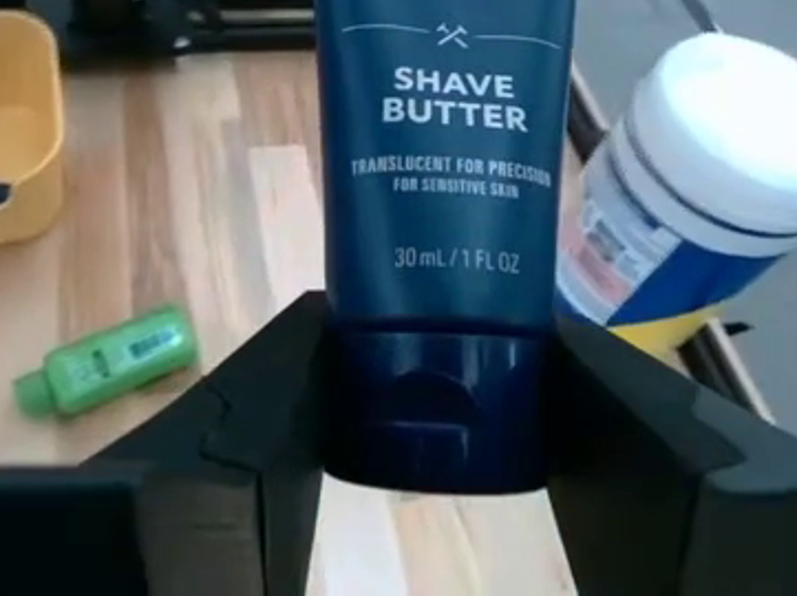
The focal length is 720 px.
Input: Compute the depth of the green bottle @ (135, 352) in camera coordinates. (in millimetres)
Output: 406
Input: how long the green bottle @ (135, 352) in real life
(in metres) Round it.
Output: 0.10
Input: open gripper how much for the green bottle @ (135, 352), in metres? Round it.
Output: 0.04
